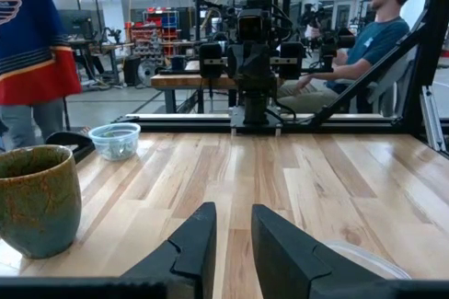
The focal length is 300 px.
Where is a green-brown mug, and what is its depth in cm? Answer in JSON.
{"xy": [28, 198], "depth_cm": 29.6}
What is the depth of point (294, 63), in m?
0.54
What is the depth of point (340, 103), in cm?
68.3
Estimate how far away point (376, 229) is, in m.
0.38
